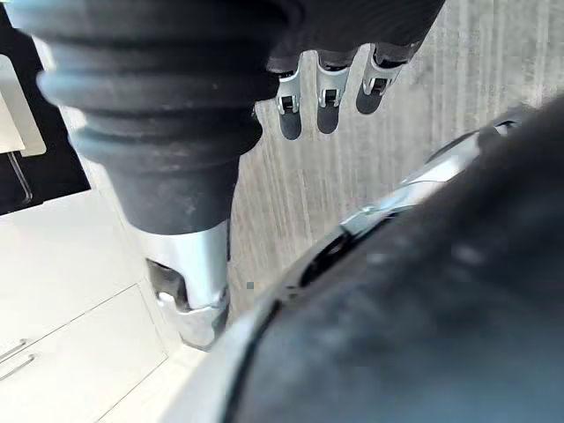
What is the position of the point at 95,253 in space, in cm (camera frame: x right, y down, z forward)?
(-72.5, 13.1, 108.5)

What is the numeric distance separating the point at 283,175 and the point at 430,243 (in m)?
0.634

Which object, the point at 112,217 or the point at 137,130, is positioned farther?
the point at 112,217

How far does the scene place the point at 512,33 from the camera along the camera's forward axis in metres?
0.420

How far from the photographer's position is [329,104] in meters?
0.181

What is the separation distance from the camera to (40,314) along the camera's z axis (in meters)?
0.924

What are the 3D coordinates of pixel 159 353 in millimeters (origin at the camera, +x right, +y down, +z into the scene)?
(-587, 674, 1359)

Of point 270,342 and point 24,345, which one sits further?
point 24,345

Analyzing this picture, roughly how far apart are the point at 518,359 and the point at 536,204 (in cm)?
5.3

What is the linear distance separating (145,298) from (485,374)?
142.6 centimetres

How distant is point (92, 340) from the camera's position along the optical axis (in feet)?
3.548

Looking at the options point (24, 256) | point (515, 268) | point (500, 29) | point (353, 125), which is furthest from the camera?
point (24, 256)

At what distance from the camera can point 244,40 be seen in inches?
1.95

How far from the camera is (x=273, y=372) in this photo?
0.257 ft

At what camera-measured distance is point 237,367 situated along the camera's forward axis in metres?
0.084

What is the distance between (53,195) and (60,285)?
1.071 ft

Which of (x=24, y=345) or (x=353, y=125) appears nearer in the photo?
(x=353, y=125)

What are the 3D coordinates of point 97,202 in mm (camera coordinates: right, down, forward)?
(-716, -76, 1083)

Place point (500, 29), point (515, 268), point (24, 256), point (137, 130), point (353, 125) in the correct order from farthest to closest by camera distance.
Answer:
point (24, 256) > point (353, 125) > point (500, 29) > point (515, 268) > point (137, 130)

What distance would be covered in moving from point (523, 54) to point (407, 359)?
1.930ft

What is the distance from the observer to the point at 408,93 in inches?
20.59

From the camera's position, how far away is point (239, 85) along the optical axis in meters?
0.053

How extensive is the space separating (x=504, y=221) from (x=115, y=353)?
4.736ft
